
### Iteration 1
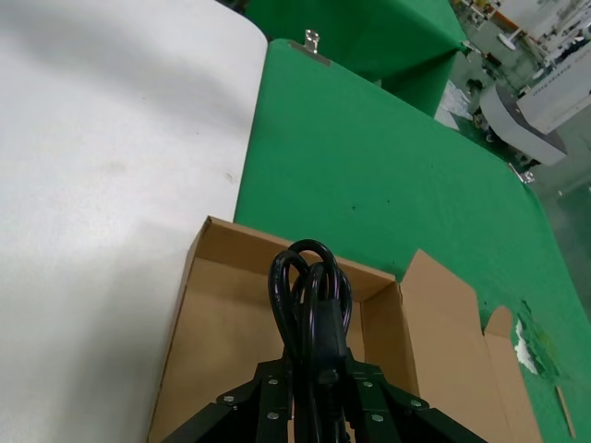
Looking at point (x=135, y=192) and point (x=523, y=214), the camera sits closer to point (x=135, y=192).

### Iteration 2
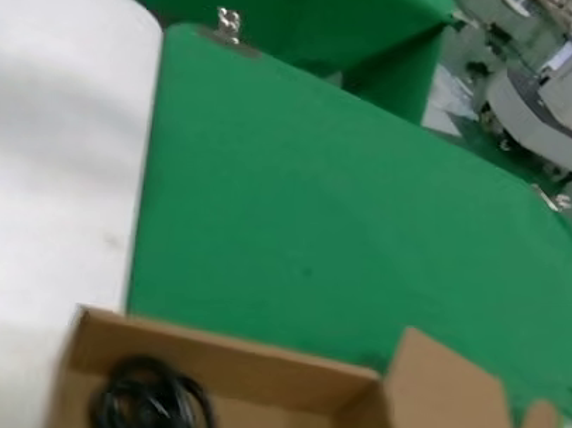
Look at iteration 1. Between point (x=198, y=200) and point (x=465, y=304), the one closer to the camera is point (x=198, y=200).
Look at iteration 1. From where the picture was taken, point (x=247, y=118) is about 0.425 meters away.
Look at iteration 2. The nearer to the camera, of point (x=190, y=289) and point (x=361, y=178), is point (x=190, y=289).
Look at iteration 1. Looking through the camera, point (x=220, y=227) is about 0.265 meters away.
